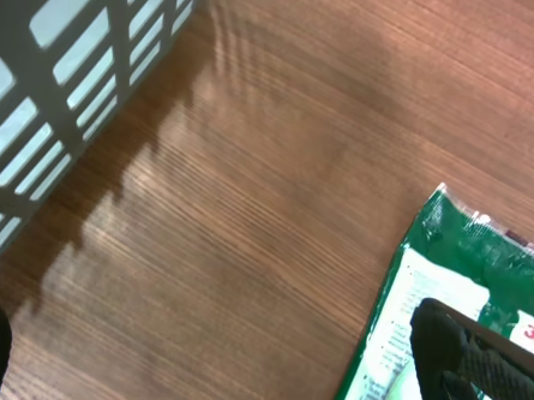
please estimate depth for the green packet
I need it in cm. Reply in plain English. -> Relative to the camera, the green packet sits at a depth of 23.3 centimeters.
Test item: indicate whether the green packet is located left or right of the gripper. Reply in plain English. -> In the photo, the green packet is found to the right of the gripper.
